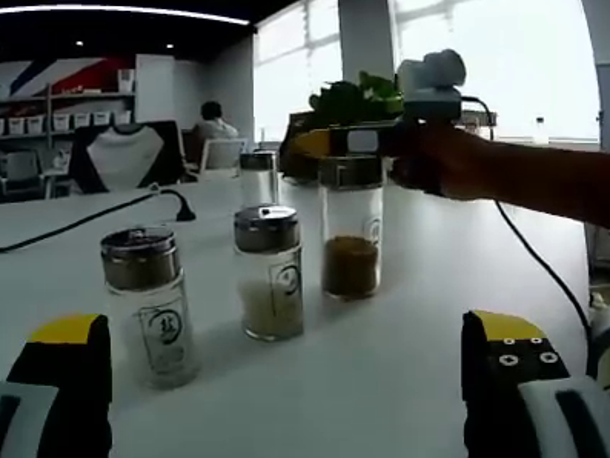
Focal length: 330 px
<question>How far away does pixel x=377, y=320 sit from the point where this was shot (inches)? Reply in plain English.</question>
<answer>Looking through the camera, pixel x=377, y=320 is about 9.5 in away.</answer>
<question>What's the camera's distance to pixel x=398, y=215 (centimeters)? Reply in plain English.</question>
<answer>From the lens, pixel x=398, y=215 is about 57.5 cm away.</answer>
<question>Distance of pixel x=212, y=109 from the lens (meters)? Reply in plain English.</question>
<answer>Along the camera's viewing axis, pixel x=212, y=109 is 2.641 m out.</answer>
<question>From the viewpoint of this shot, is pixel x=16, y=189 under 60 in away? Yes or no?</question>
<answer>No</answer>
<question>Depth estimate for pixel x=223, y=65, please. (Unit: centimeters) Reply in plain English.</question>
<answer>The distance from the camera to pixel x=223, y=65 is 454.9 cm.</answer>
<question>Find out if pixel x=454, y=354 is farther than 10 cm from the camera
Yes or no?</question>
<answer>Yes</answer>
